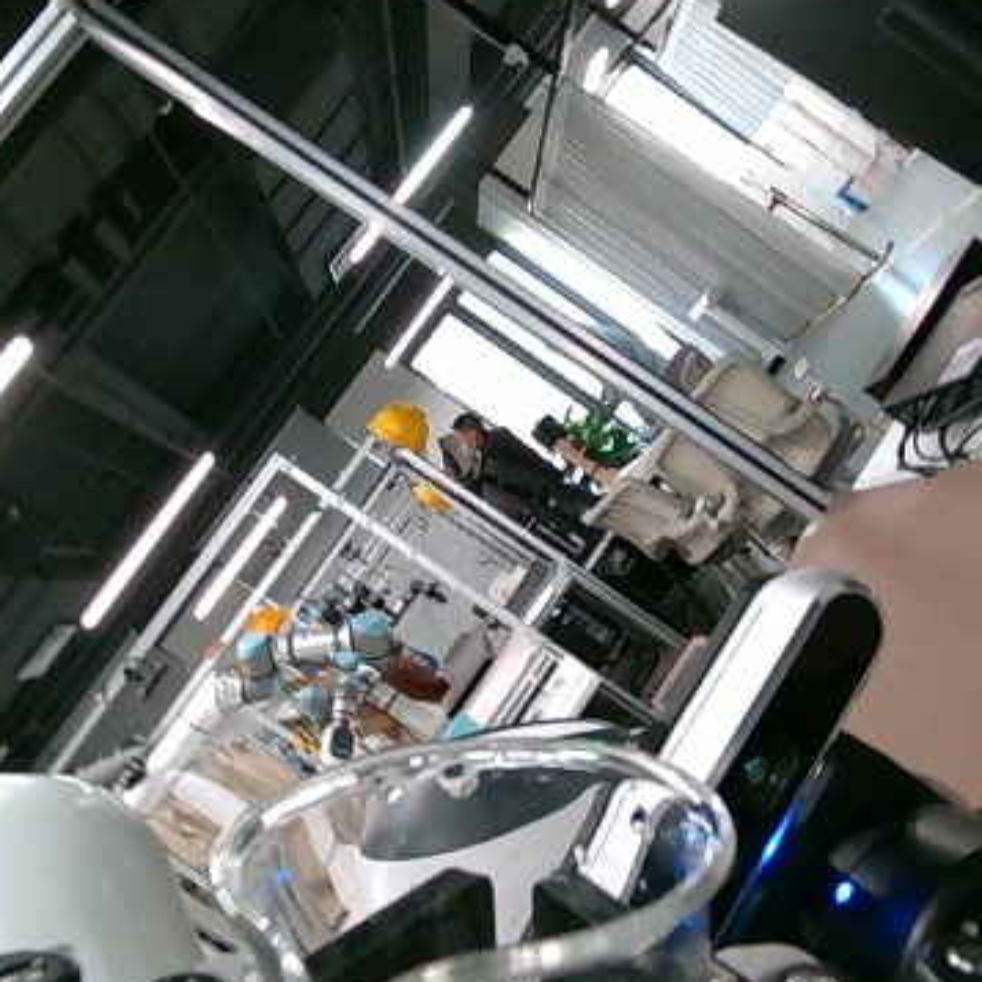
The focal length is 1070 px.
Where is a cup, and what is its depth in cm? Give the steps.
Pixel: (471, 917)
Opposite edges: (251, 942), (708, 942)
Size in pixels = 708 − 251 = 457 px
True size ≈ 5.0 cm
Depth = focal length × true size ÷ size in pixels = 1070 × 5.0 ÷ 457 = 11.7 cm
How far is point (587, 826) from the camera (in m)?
0.139
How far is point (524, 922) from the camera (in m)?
0.133
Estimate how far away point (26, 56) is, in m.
1.293
